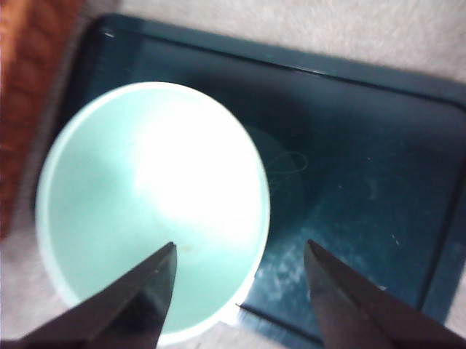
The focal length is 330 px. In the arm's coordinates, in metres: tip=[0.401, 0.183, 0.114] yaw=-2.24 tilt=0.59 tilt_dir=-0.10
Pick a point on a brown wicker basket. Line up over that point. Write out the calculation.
Brown wicker basket: pixel (36, 27)
Where the gripper would land: (256, 247)
Error right in the image: about -0.142 m
Error up in the image: about 0.128 m
Image right, in the arm's axes = (cos(yaw), sin(yaw)) = (cos(-2.24), sin(-2.24)) = (-0.620, -0.784)
Image up, in the arm's axes = (-sin(yaw), cos(yaw)) = (0.784, -0.620)
Move = error right * image right + error up * image up = -0.142 * (-0.620, -0.784) + 0.128 * (0.784, -0.620) = (0.188, 0.032) m
Target = tip + move = (0.401, 0.183) + (0.188, 0.032) = (0.589, 0.215) m
Distance to move = sqrt(0.188^2 + 0.032^2) = 0.191 m
Already lined up (within 0.02 m)? 0.191 >= 0.02, so no
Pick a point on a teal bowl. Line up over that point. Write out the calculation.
Teal bowl: pixel (154, 166)
Where the gripper would land: (256, 247)
Error right in the image: about -0.079 m
Error up in the image: about 0.043 m
Image right, in the arm's axes = (cos(yaw), sin(yaw)) = (cos(-2.24), sin(-2.24)) = (-0.620, -0.784)
Image up, in the arm's axes = (-sin(yaw), cos(yaw)) = (0.784, -0.620)
Move = error right * image right + error up * image up = -0.079 * (-0.620, -0.784) + 0.043 * (0.784, -0.620) = (0.083, 0.035) m
Target = tip + move = (0.401, 0.183) + (0.083, 0.035) = (0.484, 0.218) m
Distance to move = sqrt(0.083^2 + 0.035^2) = 0.090 m
Already lined up (within 0.02 m)? 0.090 >= 0.02, so no
